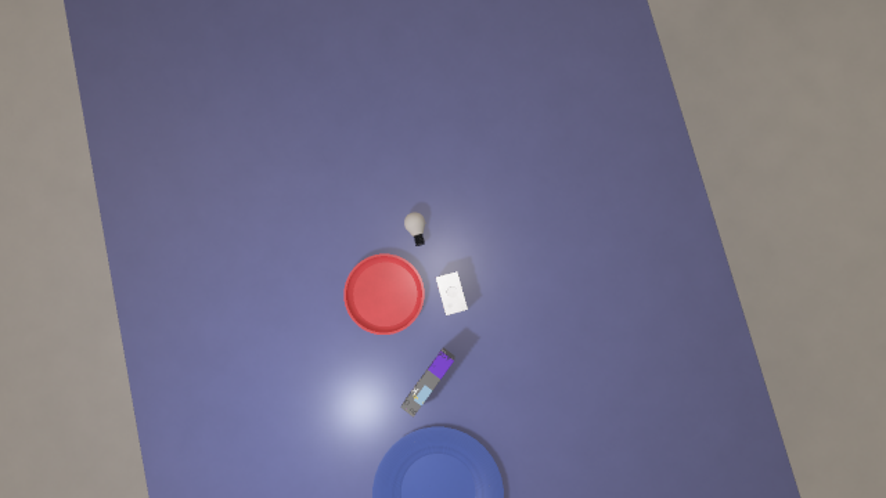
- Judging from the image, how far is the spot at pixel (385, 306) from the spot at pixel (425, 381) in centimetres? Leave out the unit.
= 14.7
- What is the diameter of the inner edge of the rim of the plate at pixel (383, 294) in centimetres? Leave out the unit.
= 12.3
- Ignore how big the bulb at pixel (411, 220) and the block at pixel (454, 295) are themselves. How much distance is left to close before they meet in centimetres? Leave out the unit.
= 5.8
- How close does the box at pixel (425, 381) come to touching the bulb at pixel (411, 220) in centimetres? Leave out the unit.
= 16.8
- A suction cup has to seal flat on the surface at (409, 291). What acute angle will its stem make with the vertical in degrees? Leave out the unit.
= 1
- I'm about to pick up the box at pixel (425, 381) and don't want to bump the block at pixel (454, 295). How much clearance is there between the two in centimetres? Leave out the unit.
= 5.1
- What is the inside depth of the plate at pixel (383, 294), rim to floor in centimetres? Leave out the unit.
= 1.4
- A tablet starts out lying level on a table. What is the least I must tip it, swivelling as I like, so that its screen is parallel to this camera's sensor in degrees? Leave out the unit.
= 6
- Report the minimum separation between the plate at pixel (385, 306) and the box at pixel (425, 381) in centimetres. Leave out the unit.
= 6.2
